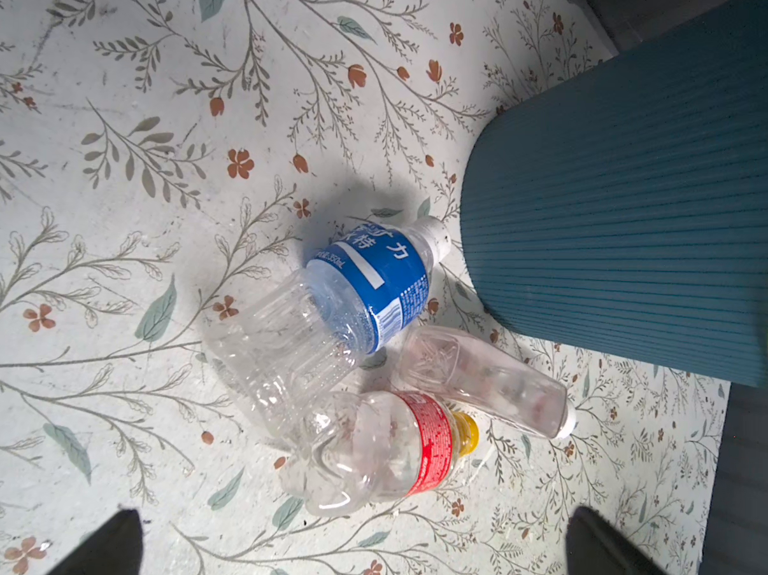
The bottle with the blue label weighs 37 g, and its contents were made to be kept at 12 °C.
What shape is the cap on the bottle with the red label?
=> The cap is a short, round cylinder.
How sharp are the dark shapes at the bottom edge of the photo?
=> Blurry and out of focus
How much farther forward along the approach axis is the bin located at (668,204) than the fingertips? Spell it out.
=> Six inches
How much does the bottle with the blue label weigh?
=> The bottle with the blue label weighs 37 g.
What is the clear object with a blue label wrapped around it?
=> A plastic bottle
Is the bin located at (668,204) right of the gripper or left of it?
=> Right
